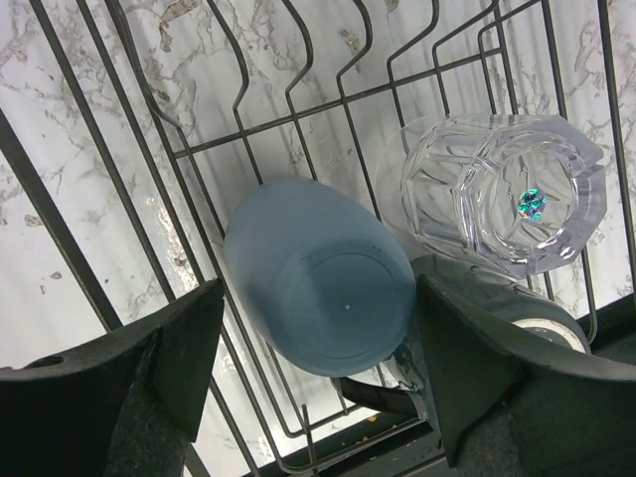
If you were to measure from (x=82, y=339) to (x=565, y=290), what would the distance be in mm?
349

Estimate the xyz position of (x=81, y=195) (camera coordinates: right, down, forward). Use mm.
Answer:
(-140, -26, 223)

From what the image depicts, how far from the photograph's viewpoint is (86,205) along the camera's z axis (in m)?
0.225

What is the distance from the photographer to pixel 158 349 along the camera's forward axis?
9.0 cm

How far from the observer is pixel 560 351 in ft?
0.261

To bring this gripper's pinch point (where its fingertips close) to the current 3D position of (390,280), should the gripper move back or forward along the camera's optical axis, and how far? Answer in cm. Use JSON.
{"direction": "back", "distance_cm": 1.9}

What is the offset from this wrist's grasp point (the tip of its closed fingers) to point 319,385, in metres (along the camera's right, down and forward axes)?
(-0.001, 0.085, 0.129)

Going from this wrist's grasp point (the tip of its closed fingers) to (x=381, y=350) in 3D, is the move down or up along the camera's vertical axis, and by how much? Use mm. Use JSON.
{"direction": "down", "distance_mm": 20}

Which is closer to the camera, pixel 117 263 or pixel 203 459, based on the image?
pixel 117 263

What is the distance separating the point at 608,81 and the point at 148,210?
1.078 feet

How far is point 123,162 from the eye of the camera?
22.4cm

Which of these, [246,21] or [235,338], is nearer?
[246,21]

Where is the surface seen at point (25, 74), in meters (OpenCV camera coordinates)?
(-0.159, -0.089, 0.206)

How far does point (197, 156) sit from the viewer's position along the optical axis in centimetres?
23.2

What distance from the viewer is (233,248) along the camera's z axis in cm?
17.1

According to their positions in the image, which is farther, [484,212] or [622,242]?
[622,242]

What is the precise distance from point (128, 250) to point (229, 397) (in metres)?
0.119

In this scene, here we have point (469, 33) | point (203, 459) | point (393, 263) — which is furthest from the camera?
point (203, 459)

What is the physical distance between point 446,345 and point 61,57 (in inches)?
9.38

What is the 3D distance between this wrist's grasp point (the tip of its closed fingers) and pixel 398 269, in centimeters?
3.4

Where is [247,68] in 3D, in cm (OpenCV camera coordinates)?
(-4.4, -10.1, 22.8)

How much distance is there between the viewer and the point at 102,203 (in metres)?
0.226

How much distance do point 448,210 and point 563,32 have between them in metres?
0.197

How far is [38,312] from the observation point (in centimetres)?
23.0

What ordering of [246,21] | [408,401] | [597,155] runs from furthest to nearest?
1. [246,21]
2. [408,401]
3. [597,155]

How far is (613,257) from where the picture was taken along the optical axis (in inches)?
12.26

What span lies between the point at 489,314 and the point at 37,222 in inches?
9.48
